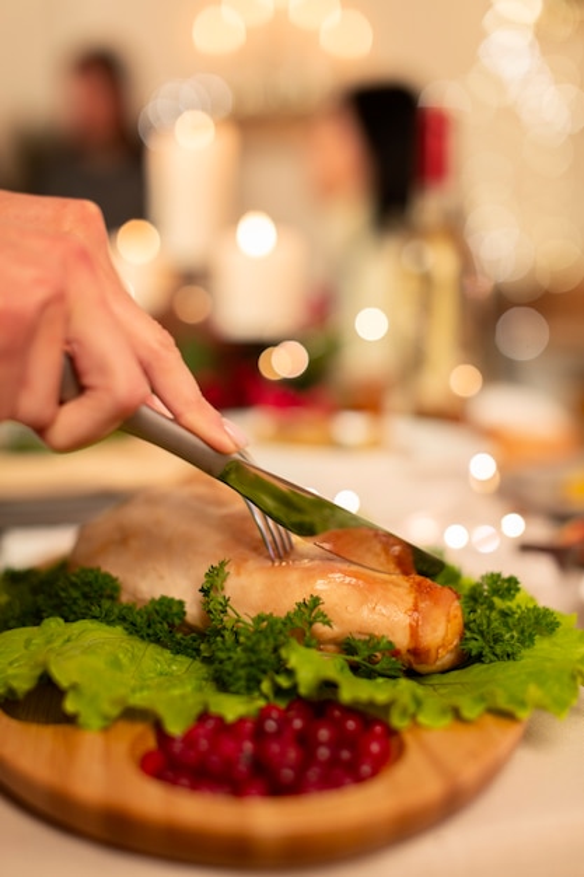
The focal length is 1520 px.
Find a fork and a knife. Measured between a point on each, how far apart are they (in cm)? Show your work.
Fork: at (186, 451), depth ≈ 70.0 cm
Knife: at (256, 482), depth ≈ 71.0 cm
Offset across the image ≈ 3.5 cm
Depth offset = 71.0 - 70.0 = 1.0 cm
Distance = sqrt(offset across the image^2 + depth offset^2) = sqrt(3.5^2 + 1.0^2) = 3.6 cm
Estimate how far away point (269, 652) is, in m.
0.680
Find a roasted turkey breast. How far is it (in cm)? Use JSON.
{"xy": [258, 583], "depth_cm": 72.5}
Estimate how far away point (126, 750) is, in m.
0.651
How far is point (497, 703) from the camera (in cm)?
66.7
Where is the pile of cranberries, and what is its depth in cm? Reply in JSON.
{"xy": [275, 750], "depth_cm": 62.8}
